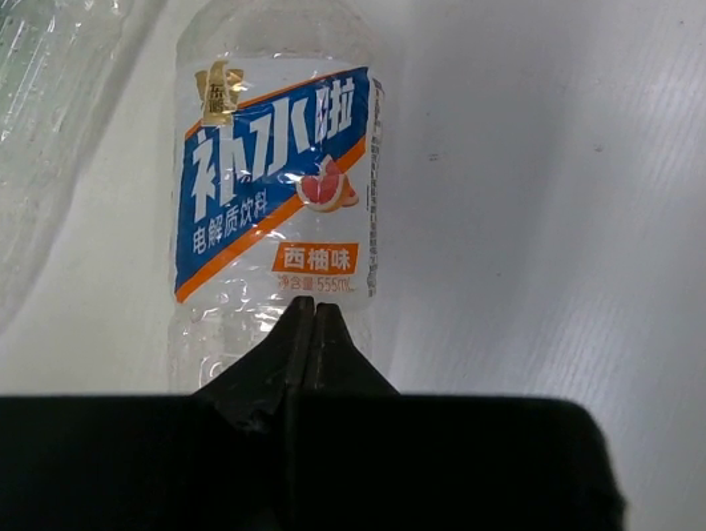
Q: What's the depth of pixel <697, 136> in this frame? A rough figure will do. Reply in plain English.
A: Pixel <697, 136> is at a depth of 8in.
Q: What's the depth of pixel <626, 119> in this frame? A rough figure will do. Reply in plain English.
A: Pixel <626, 119> is at a depth of 8in.
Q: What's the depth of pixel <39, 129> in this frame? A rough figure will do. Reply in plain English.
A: Pixel <39, 129> is at a depth of 8in.
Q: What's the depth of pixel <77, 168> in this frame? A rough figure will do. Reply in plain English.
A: Pixel <77, 168> is at a depth of 8in.
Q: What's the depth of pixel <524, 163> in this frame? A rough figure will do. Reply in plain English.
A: Pixel <524, 163> is at a depth of 8in.
